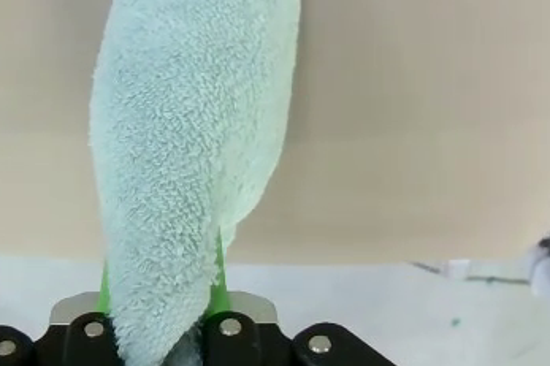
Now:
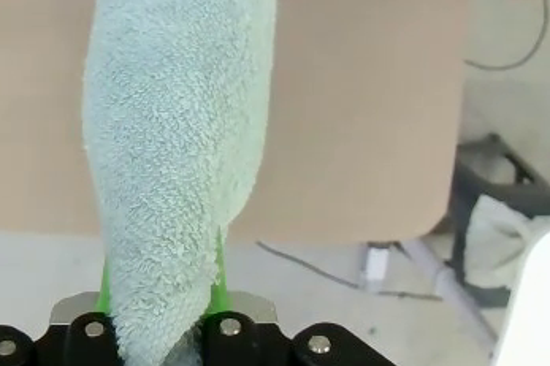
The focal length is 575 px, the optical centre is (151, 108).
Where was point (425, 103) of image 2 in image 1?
[535, 13]
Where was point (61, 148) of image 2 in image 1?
out of view
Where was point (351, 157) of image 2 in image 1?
[404, 117]
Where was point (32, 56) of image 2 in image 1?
out of view
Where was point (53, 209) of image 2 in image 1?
out of view
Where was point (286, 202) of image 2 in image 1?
[288, 200]
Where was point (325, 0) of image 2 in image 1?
out of view
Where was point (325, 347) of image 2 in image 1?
on the gripper
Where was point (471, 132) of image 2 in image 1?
out of view
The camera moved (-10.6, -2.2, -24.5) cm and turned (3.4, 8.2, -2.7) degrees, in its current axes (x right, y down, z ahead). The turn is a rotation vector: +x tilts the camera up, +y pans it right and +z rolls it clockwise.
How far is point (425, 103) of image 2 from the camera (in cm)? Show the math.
In image 1: (535, 13)
Lens distortion: too large to triangulate
Depth: about 53.0 cm
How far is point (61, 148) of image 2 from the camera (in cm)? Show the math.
In image 1: out of view, so can't triangulate
Depth: about 56.9 cm
